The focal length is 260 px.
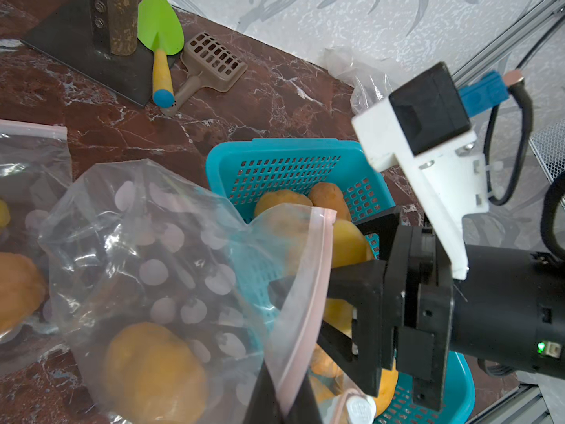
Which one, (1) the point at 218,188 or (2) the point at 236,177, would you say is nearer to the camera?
(1) the point at 218,188

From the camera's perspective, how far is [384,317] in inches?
4.84

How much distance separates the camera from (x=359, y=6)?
55.1 centimetres

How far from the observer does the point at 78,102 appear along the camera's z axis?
0.322m

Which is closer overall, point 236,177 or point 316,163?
point 236,177

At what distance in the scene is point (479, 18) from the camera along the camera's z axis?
620 millimetres

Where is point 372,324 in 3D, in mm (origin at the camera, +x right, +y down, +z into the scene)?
(43, 51, 126)

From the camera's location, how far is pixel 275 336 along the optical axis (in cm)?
8.1

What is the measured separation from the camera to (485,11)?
23.89 inches

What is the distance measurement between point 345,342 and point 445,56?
815mm

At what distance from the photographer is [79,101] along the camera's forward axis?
12.73 inches

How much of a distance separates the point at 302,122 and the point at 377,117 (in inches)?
16.34

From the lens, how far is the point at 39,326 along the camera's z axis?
9.18 inches

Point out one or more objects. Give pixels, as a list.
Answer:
- zipper bag [152, 241]

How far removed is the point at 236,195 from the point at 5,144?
233mm

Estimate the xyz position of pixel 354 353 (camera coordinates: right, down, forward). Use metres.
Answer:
(0.040, 0.073, 0.144)

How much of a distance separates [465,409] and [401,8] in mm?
680
